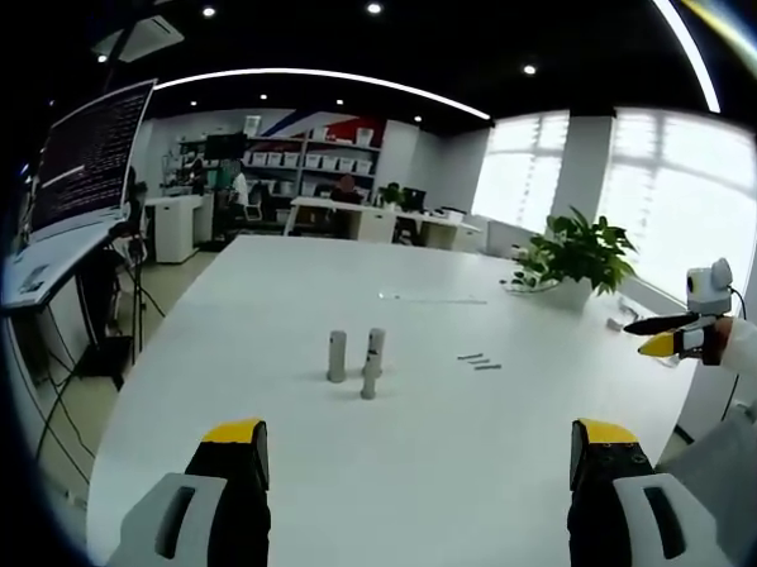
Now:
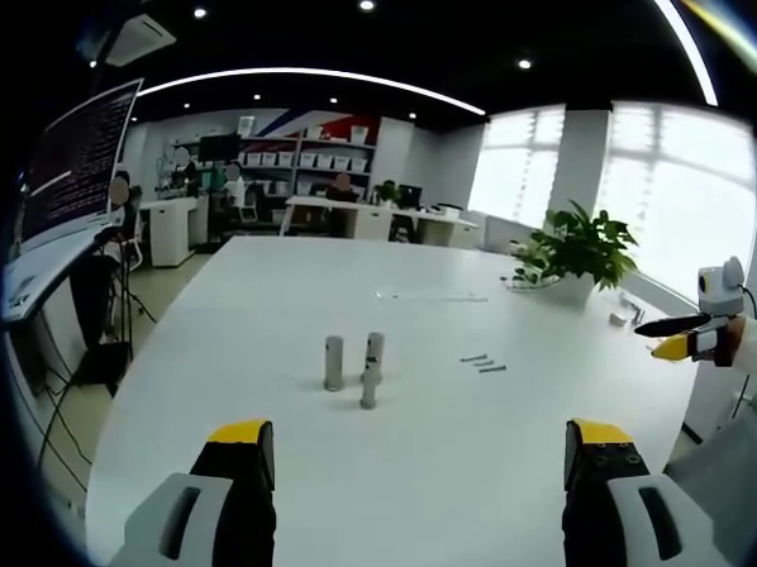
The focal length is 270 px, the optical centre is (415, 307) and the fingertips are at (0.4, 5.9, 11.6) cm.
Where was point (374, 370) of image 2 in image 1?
[375, 364]
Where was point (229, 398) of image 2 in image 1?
[234, 390]
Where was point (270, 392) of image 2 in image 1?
[273, 386]
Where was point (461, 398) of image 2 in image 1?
[458, 393]
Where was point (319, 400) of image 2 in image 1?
[321, 391]
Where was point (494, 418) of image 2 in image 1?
[489, 413]
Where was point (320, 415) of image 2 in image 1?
[322, 407]
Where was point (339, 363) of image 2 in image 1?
[342, 357]
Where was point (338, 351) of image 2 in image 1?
[342, 345]
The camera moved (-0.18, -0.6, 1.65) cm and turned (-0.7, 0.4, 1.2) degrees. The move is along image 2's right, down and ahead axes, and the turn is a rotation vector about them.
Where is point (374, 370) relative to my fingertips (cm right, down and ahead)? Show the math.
Match in image 1: (375, 364)
Lens distortion: small
Corrected for the turn = (375, 364) rotated by (0.7, -0.4, -1.2) degrees = (374, 361)
Shift in y = 361 - 370 = -9 px, too small to triangulate
Depth ≈ 26.7 cm
Right of the camera ≈ -4.2 cm
Down from the camera ≈ 6.4 cm
From the fingertips = (right, down, depth) - fingertips = (-4.2, 6.4, 26.7) - (0.4, 5.9, 11.6) = (-4.6, 0.5, 15.1) cm
Is that point where the fingertips would close? no
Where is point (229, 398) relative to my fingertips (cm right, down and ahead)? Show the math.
Match in image 1: (234, 390)
Lens distortion: too large to triangulate
Depth ≈ 23.7 cm
Right of the camera ≈ -20.9 cm
Down from the camera ≈ 10.1 cm
From the fingertips = (right, down, depth) - fingertips = (-20.9, 10.1, 23.7) - (0.4, 5.9, 11.6) = (-21.3, 4.2, 12.1) cm
Is that point where the fingertips would close? no
